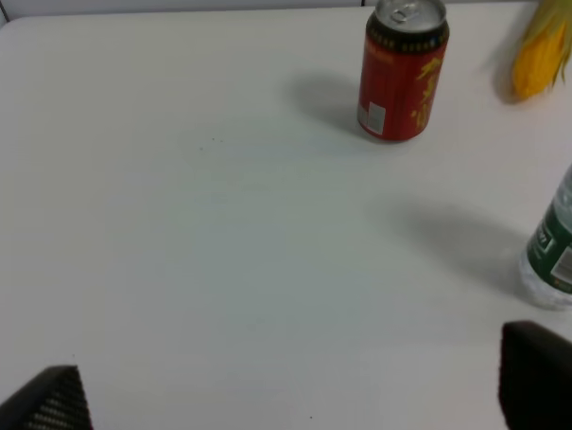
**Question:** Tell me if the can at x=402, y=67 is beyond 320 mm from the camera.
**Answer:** Yes.

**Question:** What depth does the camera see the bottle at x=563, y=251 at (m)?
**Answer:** Approx. 0.347 m.

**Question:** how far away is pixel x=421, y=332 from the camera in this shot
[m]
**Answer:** Approx. 0.385 m.

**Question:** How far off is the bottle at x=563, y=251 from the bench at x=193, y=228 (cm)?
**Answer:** Approx. 25.6 cm.

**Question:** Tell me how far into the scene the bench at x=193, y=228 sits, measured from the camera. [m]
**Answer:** Approx. 0.441 m.

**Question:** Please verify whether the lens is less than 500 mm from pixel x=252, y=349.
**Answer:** Yes.

